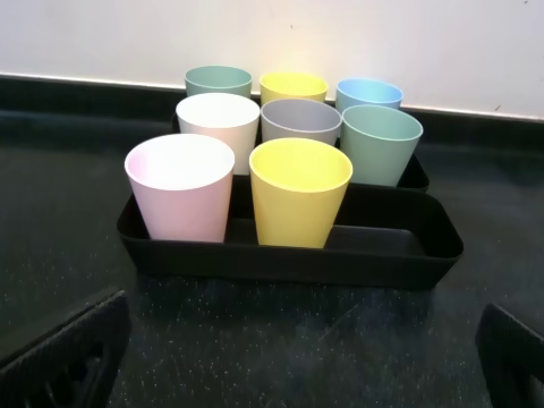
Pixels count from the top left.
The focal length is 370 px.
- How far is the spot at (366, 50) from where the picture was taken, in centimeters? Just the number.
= 45.5
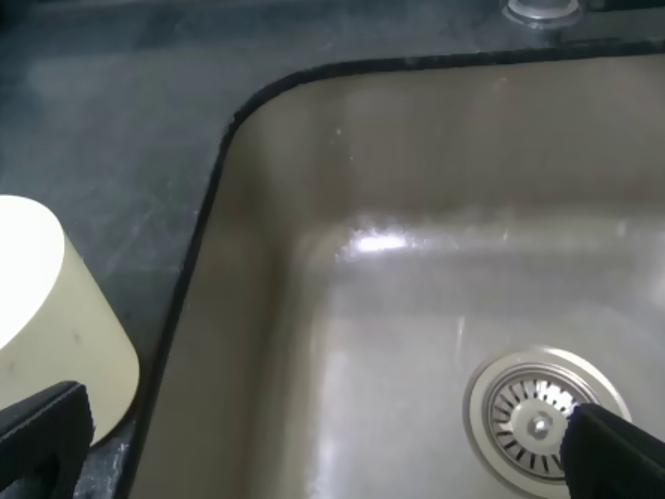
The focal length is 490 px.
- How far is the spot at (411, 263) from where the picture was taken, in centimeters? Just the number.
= 46.3
